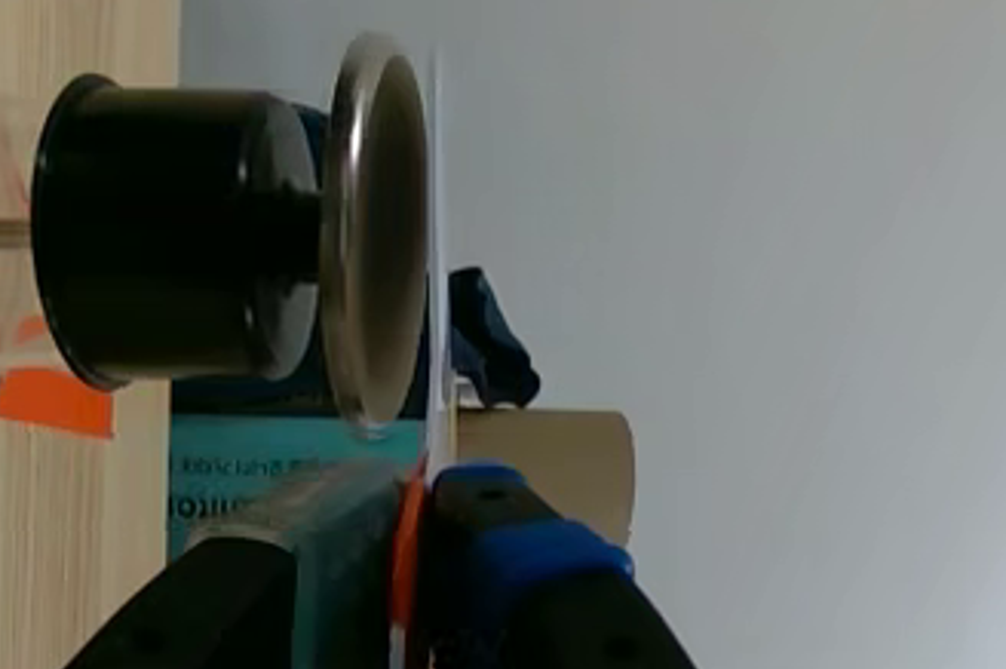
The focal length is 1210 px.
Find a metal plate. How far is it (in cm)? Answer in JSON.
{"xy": [375, 151], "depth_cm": 13.4}
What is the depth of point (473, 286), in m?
0.678
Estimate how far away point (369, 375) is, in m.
0.142
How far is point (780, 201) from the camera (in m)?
1.038
